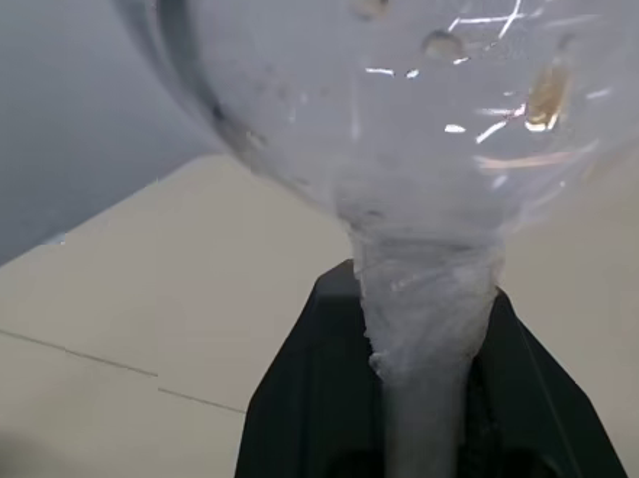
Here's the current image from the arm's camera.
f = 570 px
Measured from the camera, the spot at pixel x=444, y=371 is 6.4 cm away.
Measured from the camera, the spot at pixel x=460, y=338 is 6.4 cm away.
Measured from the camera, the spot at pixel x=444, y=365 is 6.4 cm away.
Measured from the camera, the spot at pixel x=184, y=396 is 30.8 cm away.
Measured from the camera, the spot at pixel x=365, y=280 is 6.6 cm away.
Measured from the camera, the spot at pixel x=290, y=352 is 6.9 cm away.
